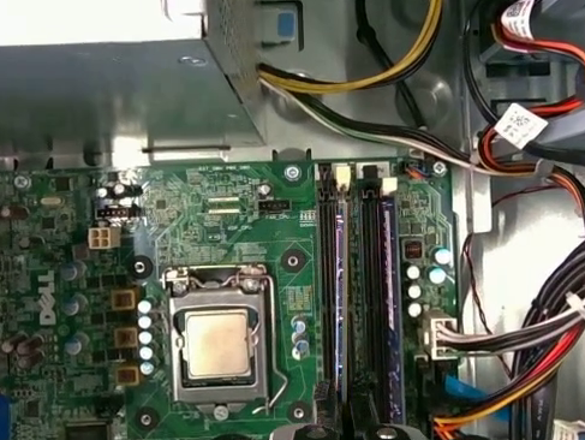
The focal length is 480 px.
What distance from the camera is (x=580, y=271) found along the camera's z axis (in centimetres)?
18.1

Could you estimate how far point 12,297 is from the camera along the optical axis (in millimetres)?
239

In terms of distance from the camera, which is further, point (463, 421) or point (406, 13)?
point (406, 13)

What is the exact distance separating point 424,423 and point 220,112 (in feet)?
0.536

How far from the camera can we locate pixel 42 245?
9.40 inches

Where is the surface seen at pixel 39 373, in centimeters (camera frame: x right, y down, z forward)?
(-12.5, 7.6, 23.9)

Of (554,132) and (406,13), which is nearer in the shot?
(554,132)

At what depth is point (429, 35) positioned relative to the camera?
0.595 ft

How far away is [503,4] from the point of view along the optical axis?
0.595ft

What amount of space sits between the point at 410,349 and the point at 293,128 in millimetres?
127

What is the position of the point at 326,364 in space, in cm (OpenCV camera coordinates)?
(1.6, 7.0, 23.1)

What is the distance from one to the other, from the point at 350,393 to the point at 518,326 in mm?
151

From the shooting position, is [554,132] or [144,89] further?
[554,132]

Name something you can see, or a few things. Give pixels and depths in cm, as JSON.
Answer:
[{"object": "motherboard", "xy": [230, 220], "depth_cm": 23.7}]

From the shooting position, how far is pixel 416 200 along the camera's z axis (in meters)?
0.235

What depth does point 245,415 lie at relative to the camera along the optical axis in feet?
0.776

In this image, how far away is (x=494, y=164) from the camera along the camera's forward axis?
21.3cm
